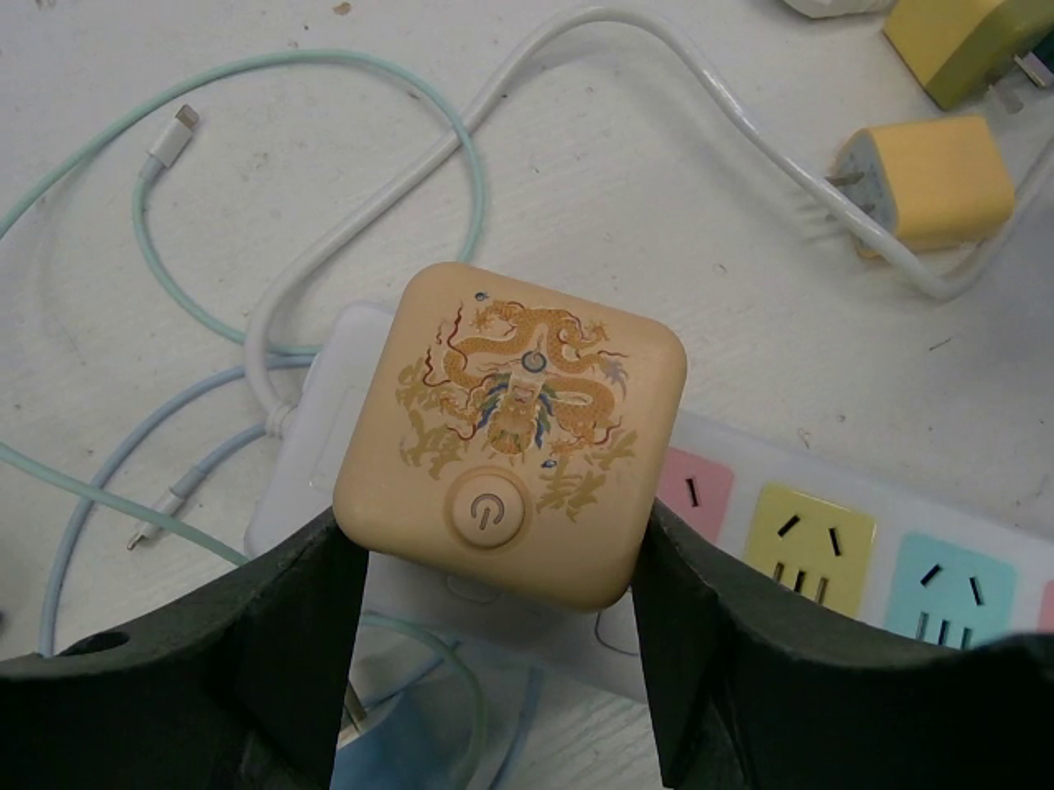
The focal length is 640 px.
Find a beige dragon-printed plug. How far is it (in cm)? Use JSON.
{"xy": [513, 432], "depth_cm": 11.2}
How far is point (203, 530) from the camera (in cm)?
19.5
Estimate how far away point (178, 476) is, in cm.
19.8
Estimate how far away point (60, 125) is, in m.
0.22
